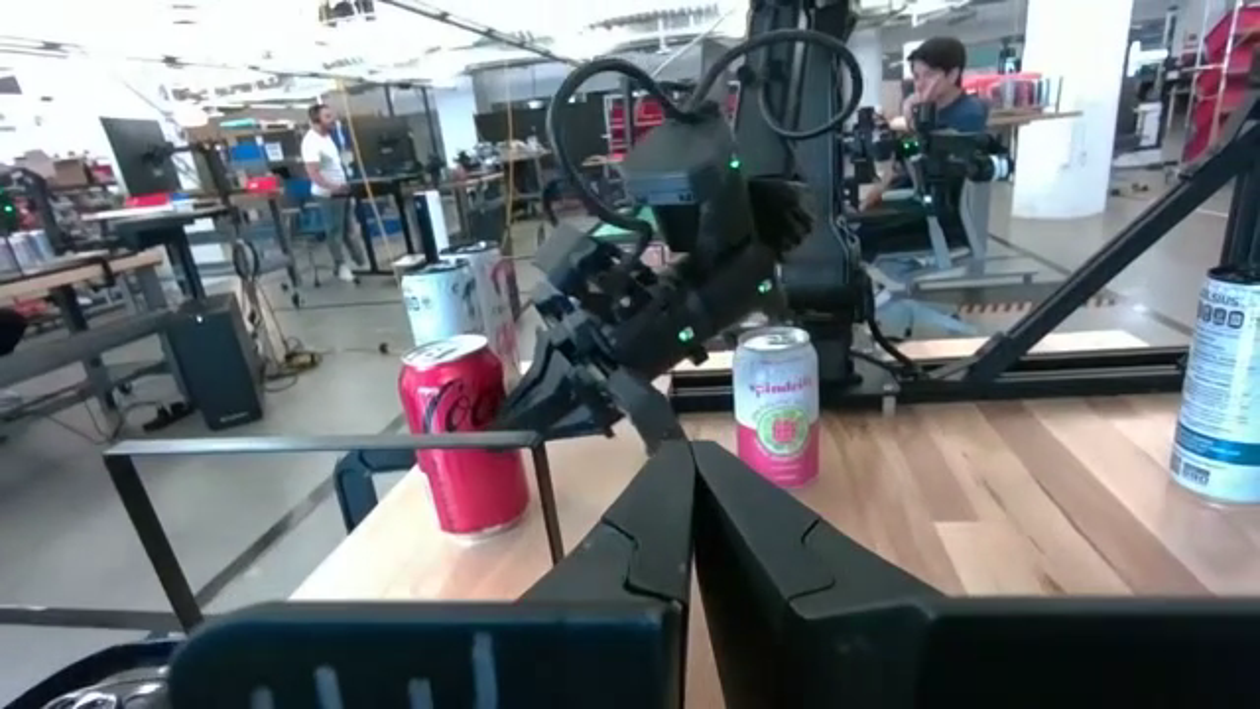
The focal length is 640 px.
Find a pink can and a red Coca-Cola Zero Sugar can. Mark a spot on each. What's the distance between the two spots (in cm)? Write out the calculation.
Pink can: at (776, 357), depth ≈ 47.2 cm
Red Coca-Cola Zero Sugar can: at (453, 392), depth ≈ 38.7 cm
Gap in the image plane ≈ 21.6 cm
Depth gap = 47.2 − 38.7 = 8.5 cm
Straight-line distance = √(gap in the image plane² + depth gap²) = √(21.6² + 8.5²) = 23.2 cm
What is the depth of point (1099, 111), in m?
4.486
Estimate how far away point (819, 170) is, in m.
0.571
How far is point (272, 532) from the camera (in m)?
2.146
